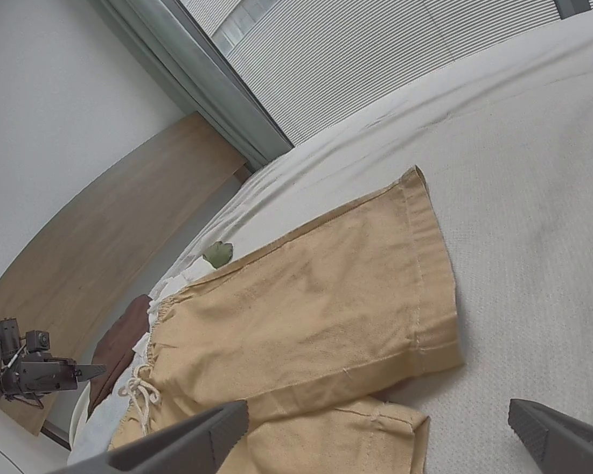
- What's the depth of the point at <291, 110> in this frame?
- 134.9 cm.
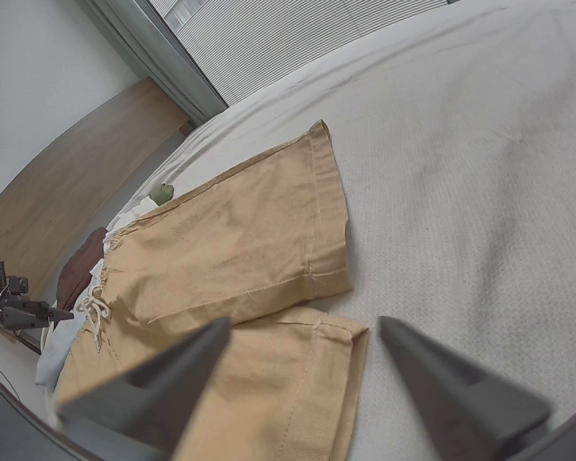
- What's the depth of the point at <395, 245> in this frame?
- 12.0 cm.
